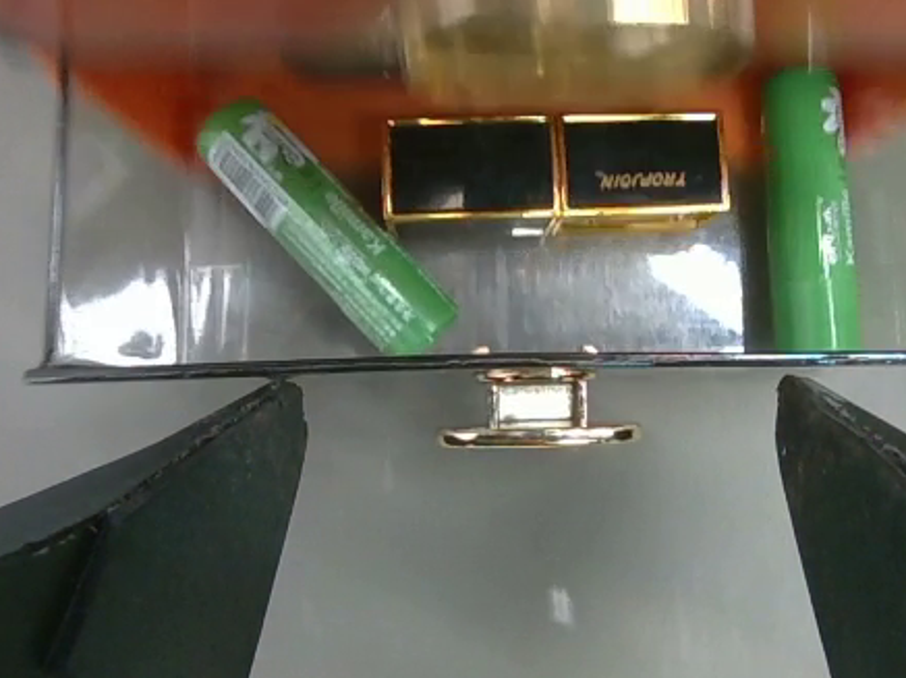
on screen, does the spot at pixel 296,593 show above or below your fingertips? In the camera image, the spot at pixel 296,593 is below the fingertips.
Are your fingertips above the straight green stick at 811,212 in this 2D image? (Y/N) N.
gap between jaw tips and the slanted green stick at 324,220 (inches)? roughly 2.5in
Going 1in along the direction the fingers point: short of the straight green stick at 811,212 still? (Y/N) Y
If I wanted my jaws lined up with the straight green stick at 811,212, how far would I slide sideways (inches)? That's 2.4in to the right.
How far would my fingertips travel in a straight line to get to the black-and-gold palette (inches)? 2.2in, roughly.
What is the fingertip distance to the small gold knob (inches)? 1.0in in a straight line.
